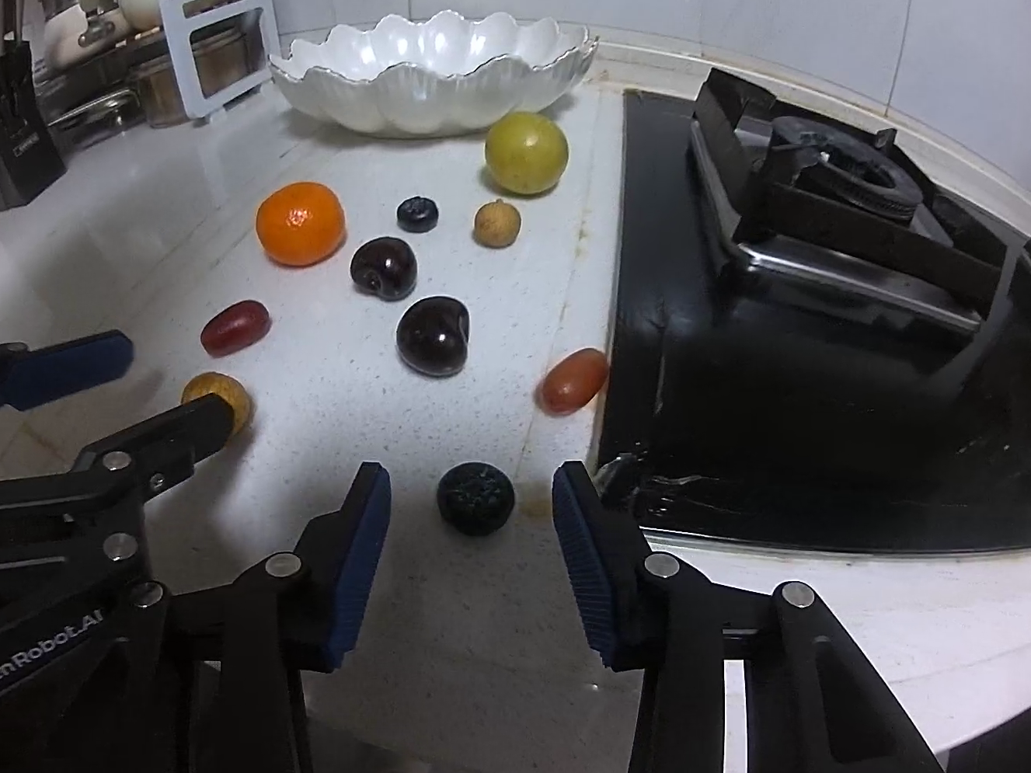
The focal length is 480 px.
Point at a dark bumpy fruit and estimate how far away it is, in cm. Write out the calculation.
Pixel: (476, 499)
Edges: (437, 499), (515, 499)
Span in the image = 515 - 437 = 78 px
Actual span ~ 2.3 cm
Distance from the camera = focal length * actual span / span in the image = 480 * 2.3 / 78 = 14.2 cm
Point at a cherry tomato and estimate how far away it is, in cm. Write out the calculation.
Pixel: (573, 382)
Edges: (543, 412), (603, 353)
Span in the image = sqrt((603 - 543)**2 + (412 - 353)**2) = 84 px
Actual span ~ 3.0 cm
Distance from the camera = focal length * actual span / span in the image = 480 * 3.0 / 84 = 17.1 cm
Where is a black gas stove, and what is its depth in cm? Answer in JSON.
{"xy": [814, 184], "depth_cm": 21.3}
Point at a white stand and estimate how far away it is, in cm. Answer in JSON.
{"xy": [216, 44], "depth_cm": 41.8}
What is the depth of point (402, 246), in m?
0.202
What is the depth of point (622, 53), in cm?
43.3
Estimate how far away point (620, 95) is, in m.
0.418
